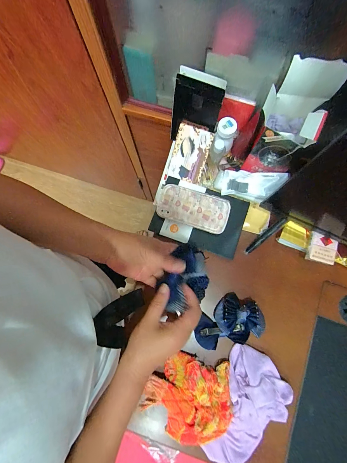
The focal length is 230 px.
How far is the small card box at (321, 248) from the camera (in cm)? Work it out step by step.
Edges: (308, 244), (337, 252)
True span parallel to the image plane ~ 6.5 cm
Span in pixels = sqrt((337 - 308)**2 + (252 - 244)**2) = 30 px
Distance from the camera = focal length * true span / span in pixels = 230 * 6.5 / 30 = 49.8 cm
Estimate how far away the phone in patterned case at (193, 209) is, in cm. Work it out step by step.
Edges: (157, 198), (228, 220)
True span parallel to the image plane ~ 17.1 cm
Span in pixels = sqrt((228 - 157)**2 + (220 - 198)**2) = 74 px
Distance from the camera = focal length * true span / span in pixels = 230 * 17.1 / 74 = 53.1 cm
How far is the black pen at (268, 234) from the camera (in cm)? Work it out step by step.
Edges: (244, 252), (287, 218)
True span parallel to the image plane ~ 12.6 cm
Span in pixels = sqrt((287 - 244)**2 + (252 - 218)**2) = 55 px
Distance from the camera = focal length * true span / span in pixels = 230 * 12.6 / 55 = 52.7 cm
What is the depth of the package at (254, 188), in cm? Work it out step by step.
Edges: (223, 177), (287, 181)
True span parallel to the image plane ~ 14.8 cm
Span in pixels = sqrt((287 - 223)**2 + (181 - 177)**2) = 64 px
Distance from the camera = focal length * true span / span in pixels = 230 * 14.8 / 64 = 53.2 cm
